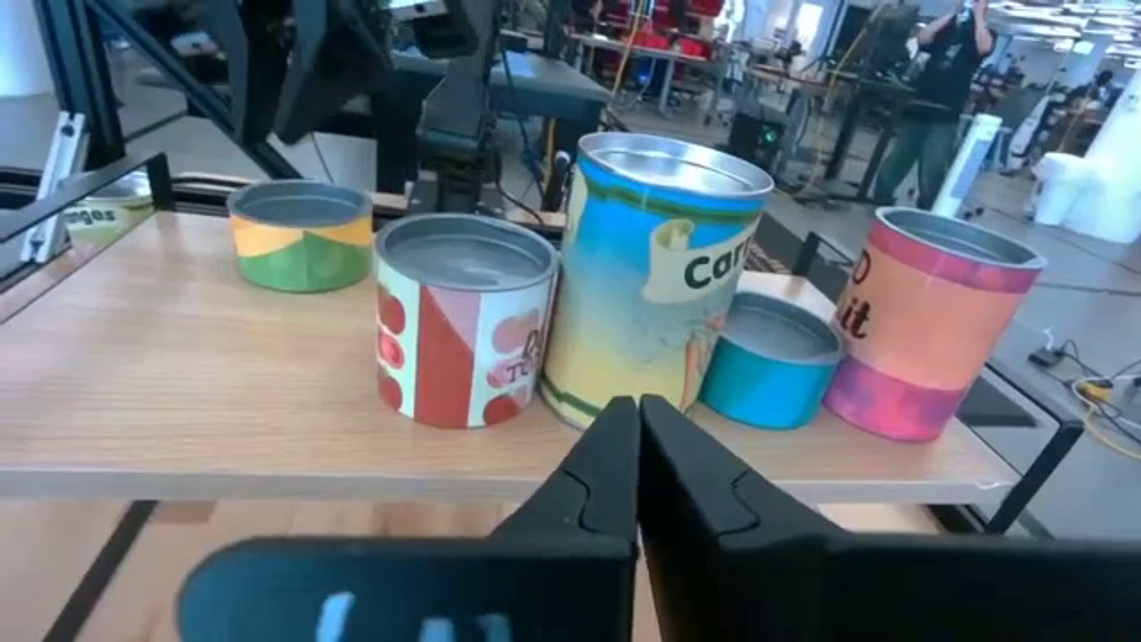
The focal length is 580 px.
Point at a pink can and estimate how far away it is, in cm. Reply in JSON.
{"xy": [945, 275], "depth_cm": 21.7}
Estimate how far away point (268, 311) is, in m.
0.256
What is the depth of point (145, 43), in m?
0.572
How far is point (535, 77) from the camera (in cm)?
116.3
